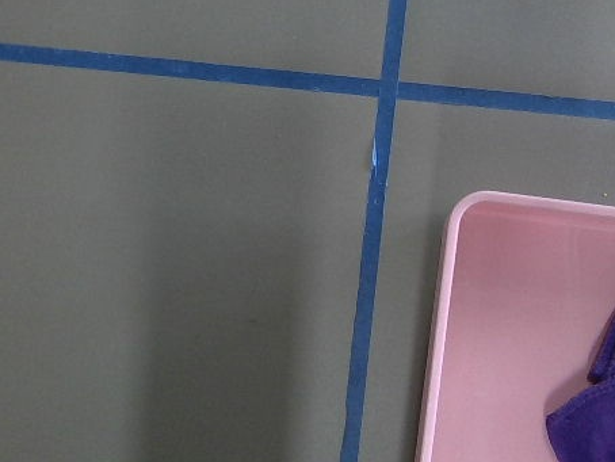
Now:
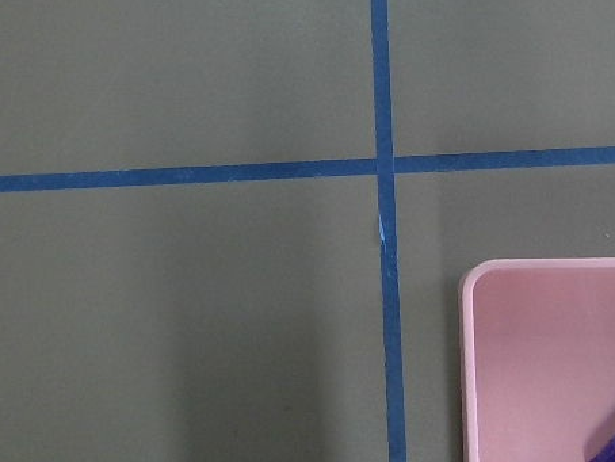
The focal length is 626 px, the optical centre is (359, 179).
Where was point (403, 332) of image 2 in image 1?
[381, 262]
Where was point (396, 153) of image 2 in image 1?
[401, 78]
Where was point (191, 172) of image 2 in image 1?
[186, 67]
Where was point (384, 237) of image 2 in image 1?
[375, 163]
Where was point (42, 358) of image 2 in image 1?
[9, 235]
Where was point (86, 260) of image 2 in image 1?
[65, 142]
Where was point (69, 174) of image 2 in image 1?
[58, 50]
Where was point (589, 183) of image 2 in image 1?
[596, 138]
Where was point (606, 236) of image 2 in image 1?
[604, 194]
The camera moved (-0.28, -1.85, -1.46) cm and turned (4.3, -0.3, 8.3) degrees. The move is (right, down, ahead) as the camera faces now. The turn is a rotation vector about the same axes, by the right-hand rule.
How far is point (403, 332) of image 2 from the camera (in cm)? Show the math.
In image 1: (381, 262)
Lens distortion: small
Corrected for the turn = (381, 262) rotated by (-4.3, 0.3, -8.3) degrees = (400, 306)
Shift in y = 306 - 332 = -26 px
Pixels from centre = 306 - 179 = 127 px
Depth = (focal length · move down - pixels from centre · move ahead) / shift = (626 · (-1.85) - 127 · (-1.46)) / (-26) = (-1158.1 - (-185.42)) / (-26) = -972.68 / (-26) = 37.4 cm
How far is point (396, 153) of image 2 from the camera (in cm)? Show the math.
In image 1: (401, 78)
Lens distortion: small
Corrected for the turn = (401, 78) rotated by (-4.3, 0.3, -8.3) degrees = (392, 120)
Shift in y = 120 - 153 = -33 px
Pixels from centre = 120 - 179 = -59 px
Depth = (focal length · move down - pixels from centre · move ahead) / shift = (626 · (-1.85) - (-59) · (-1.46)) / (-33) = (-1158.1 - 86.14) / (-33) = -1244.24 / (-33) = 37.7 cm
